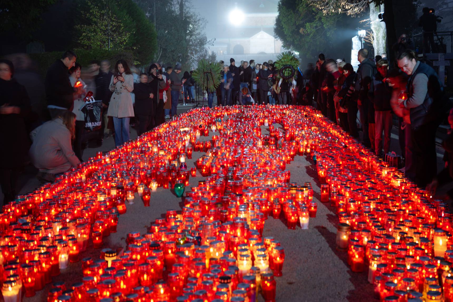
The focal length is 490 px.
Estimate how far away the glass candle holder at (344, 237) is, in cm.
476.6
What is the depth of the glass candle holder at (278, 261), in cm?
410.9
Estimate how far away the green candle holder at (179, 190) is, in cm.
677.3
